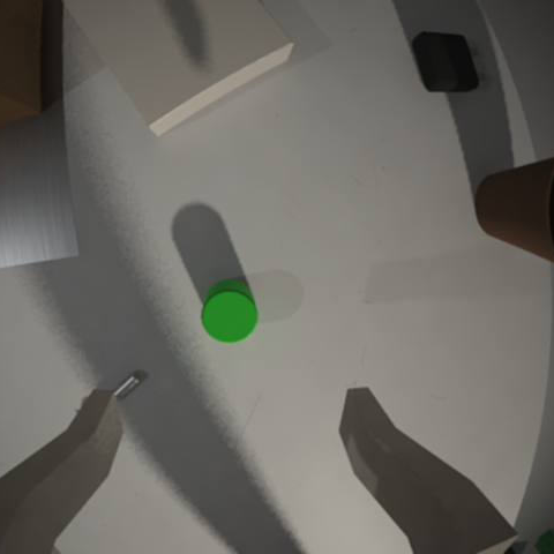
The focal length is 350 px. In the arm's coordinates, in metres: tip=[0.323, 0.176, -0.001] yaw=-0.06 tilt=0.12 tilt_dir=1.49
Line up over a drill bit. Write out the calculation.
Drill bit: at (126, 384)
Spot straight below the gripper: (229, 333)
Error right in the image ≈ -0.078 m
Error up in the image ≈ -0.052 m
Image right, in the arm's axes = (cos(yaw), sin(yaw)) = (cos(-0.06), sin(-0.06)) = (0.998, -0.060)
Image up, in the arm's axes = (-sin(yaw), cos(yaw)) = (0.060, 0.998)
Move = error right * image right + error up * image up = -0.078 * (0.998, -0.060) + (-0.052) * (0.060, 0.998) = (-0.081, -0.047) m
Goal = tip + move = (0.323, 0.176) + (-0.081, -0.047) = (0.242, 0.129) m
Length of the move = sqrt((-0.081)^2 + (-0.047)^2) = 0.094 m
Lined up to begin with (within 0.02 m)? 0.094 >= 0.02, so no
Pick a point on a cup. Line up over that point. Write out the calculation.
Cup: at (526, 209)
Spot straight below the gripper: (229, 333)
Error right in the image ≈ 0.187 m
Error up in the image ≈ 0.085 m
Image right, in the arm's axes = (cos(yaw), sin(yaw)) = (cos(-0.06), sin(-0.06)) = (0.998, -0.060)
Image up, in the arm's axes = (-sin(yaw), cos(yaw)) = (0.060, 0.998)
Move = error right * image right + error up * image up = 0.187 * (0.998, -0.060) + 0.085 * (0.060, 0.998) = (0.192, 0.074) m
Goal = tip + move = (0.323, 0.176) + (0.192, 0.074) = (0.515, 0.250) m
Length of the move = sqrt(0.192^2 + 0.074^2) = 0.206 m
Lined up to begin with (within 0.02 m)? 0.206 >= 0.02, so no
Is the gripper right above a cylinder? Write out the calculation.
Cylinder: at (229, 312)
Spot straight below the gripper: (229, 333)
Error right in the image ≈ -0.001 m
Error up in the image ≈ 0.014 m
Image right, in the arm's axes = (cos(yaw), sin(yaw)) = (cos(-0.06), sin(-0.06)) = (0.998, -0.060)
Image up, in the arm's axes = (-sin(yaw), cos(yaw)) = (0.060, 0.998)
Move = error right * image right + error up * image up = -0.001 * (0.998, -0.060) + 0.014 * (0.060, 0.998) = (0.000, 0.014) m
Goal = tip + move = (0.323, 0.176) + (0.000, 0.014) = (0.323, 0.190) m
Length of the move = sqrt(0.000^2 + 0.014^2) = 0.014 m
Lined up (within 0.02 m)? 0.014 < 0.02, so yes
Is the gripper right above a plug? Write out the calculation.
Plug: at (446, 62)
Spot straight below the gripper: (229, 333)
Error right in the image ≈ 0.156 m
Error up in the image ≈ 0.190 m
Image right, in the arm's axes = (cos(yaw), sin(yaw)) = (cos(-0.06), sin(-0.06)) = (0.998, -0.060)
Image up, in the arm's axes = (-sin(yaw), cos(yaw)) = (0.060, 0.998)
Move = error right * image right + error up * image up = 0.156 * (0.998, -0.060) + 0.190 * (0.060, 0.998) = (0.167, 0.180) m
Goal = tip + move = (0.323, 0.176) + (0.167, 0.180) = (0.490, 0.356) m
Length of the move = sqrt(0.167^2 + 0.180^2) = 0.246 m
Lined up (within 0.02 m)? 0.246 >= 0.02, so no
